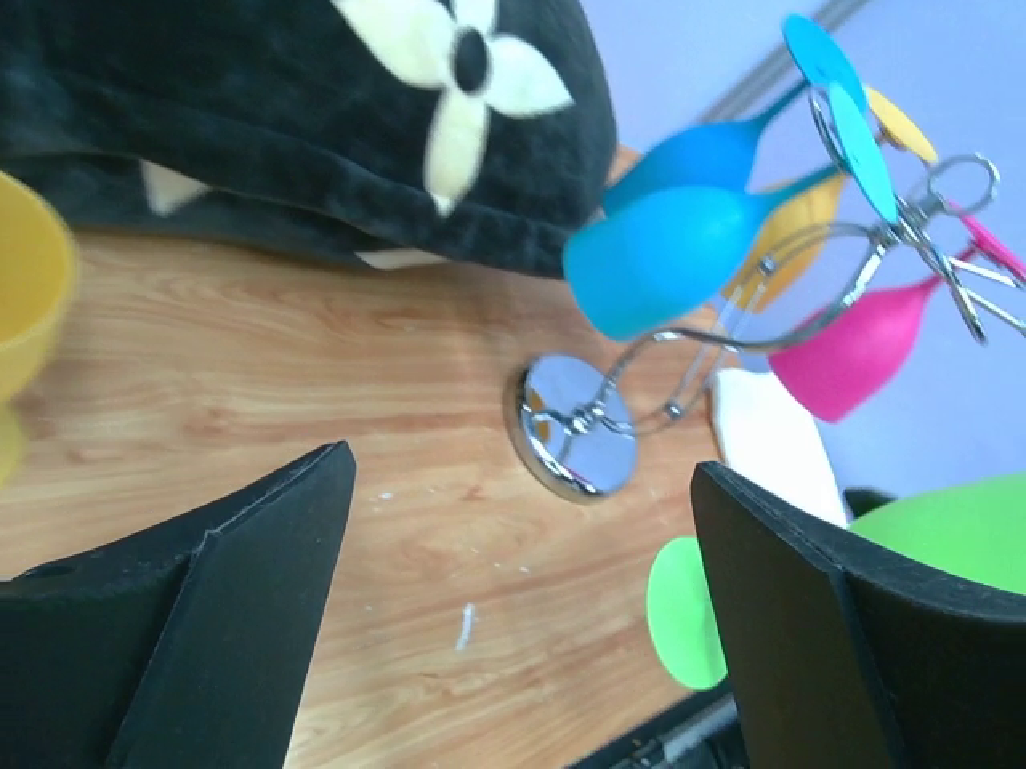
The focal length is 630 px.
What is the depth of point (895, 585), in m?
0.076
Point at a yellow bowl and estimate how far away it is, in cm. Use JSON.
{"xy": [37, 244], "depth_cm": 23.2}
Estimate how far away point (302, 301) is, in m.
0.476
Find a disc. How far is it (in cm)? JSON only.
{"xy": [585, 465], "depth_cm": 55.9}
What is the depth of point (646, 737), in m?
0.492
